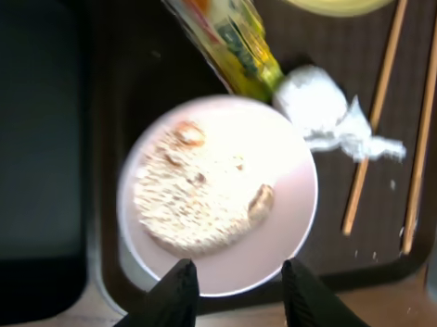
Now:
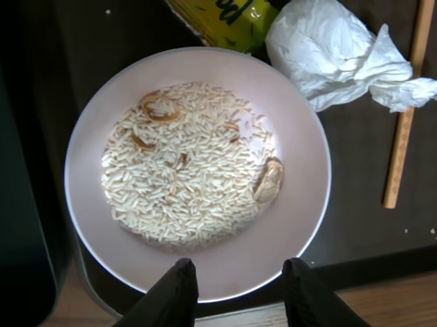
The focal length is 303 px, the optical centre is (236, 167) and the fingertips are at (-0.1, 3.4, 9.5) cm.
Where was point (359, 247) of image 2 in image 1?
[322, 264]
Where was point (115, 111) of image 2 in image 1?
[156, 133]
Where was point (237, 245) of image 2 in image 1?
[231, 254]
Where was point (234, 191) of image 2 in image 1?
[234, 209]
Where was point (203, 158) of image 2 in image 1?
[215, 179]
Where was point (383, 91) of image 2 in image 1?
[351, 142]
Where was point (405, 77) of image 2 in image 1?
[367, 134]
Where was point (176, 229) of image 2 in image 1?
[188, 236]
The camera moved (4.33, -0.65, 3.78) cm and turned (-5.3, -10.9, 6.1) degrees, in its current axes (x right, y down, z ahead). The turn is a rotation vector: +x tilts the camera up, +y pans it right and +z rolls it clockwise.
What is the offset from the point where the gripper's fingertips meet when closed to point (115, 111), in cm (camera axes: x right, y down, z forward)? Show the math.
In image 1: (156, 133)
Lens distortion: small
Corrected for the turn = (156, 133) rotated by (5.3, 10.9, -6.1) degrees = (210, 111)
Shift in x = 210 - 115 = 95 px
Pixels from centre = 210 - 236 = -26 px
Depth = (focal length × move right - pixels from centre × move ahead) / shift = (303 × 4.33 - (-26) × 3.78) / 95 = (1311.99 - (-98.28)) / 95 = 1410.27 / 95 = 14.8 cm
Right of the camera = (x - centre x) × depth / focal length = (115 - 236) × 14.8 / 303 = -5.9 cm
Down from the camera = (y - centre y) × depth / focal length = (111 - 167) × 14.8 / 303 = -2.7 cm
From the fingertips = (right, down, depth) - fingertips = (-5.9, -2.7, 14.8) - (-0.1, 3.4, 9.5) = (-5.8, -6.1, 5.3) cm
Is that point where the fingertips would close? no
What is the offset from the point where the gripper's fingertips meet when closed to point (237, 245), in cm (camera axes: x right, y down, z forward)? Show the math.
In image 1: (231, 254)
Lens distortion: small
Corrected for the turn = (231, 254) rotated by (5.3, 10.9, -6.1) degrees = (296, 223)
Shift in x = 296 - 237 = 59 px
Pixels from centre = 296 - 236 = 60 px
Depth = (focal length × move right - pixels from centre × move ahead) / shift = (303 × 4.33 - 60 × 3.78) / 59 = (1311.99 - 226.8) / 59 = 1085.19 / 59 = 18.4 cm
Right of the camera = (x - centre x) × depth / focal length = (237 - 236) × 18.4 / 303 = 0.1 cm
Down from the camera = (y - centre y) × depth / focal length = (245 - 167) × 18.4 / 303 = 4.7 cm
From the fingertips = (right, down, depth) - fingertips = (0.1, 4.7, 18.4) - (-0.1, 3.4, 9.5) = (0.2, 1.3, 8.9) cm
Is that point where the fingertips would close? no
